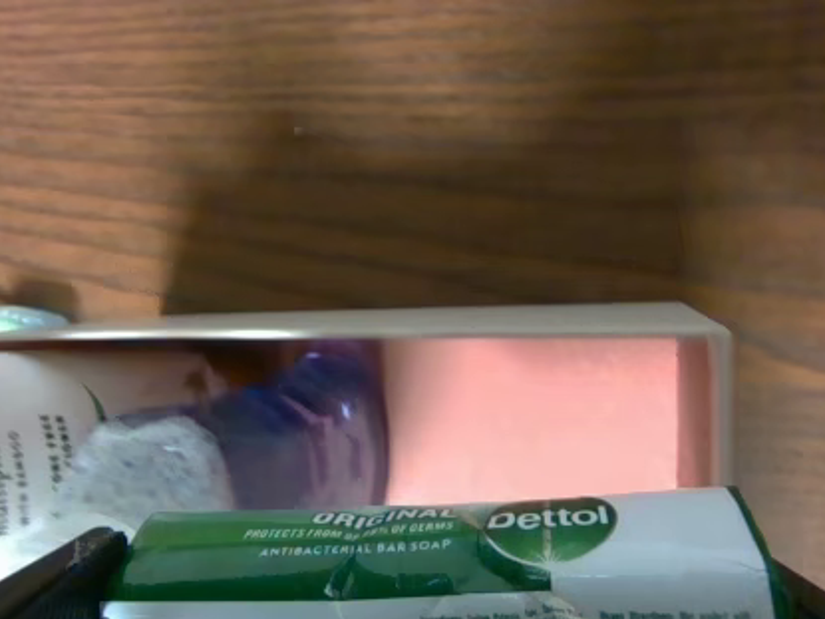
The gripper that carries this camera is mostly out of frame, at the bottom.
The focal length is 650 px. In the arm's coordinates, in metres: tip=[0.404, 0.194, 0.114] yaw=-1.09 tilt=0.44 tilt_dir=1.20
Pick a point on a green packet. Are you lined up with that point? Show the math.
Green packet: at (583, 606)
Spot straight below the gripper: (414, 592)
Offset right in the image ≈ 0.025 m
Offset up in the image ≈ 0.009 m (as if seen from straight overhead; perspective puts the point's pixel below the landing spot)
Image right, in the arm's axes = (cos(yaw), sin(yaw)) = (cos(-1.09), sin(-1.09)) = (0.462, -0.887)
Image up, in the arm's axes = (-sin(yaw), cos(yaw)) = (0.887, 0.462)
Move = offset right · image right + offset up · image up = 0.025 · (0.462, -0.887) + 0.009 · (0.887, 0.462) = (0.020, -0.018) m
Goal = tip + move = (0.404, 0.194) + (0.020, -0.018) = (0.424, 0.176) m
Length of the move = √(0.020² + (-0.018)²) = 0.027 m
Lined up (within 0.02 m)? 0.027 ≥ 0.02, so no
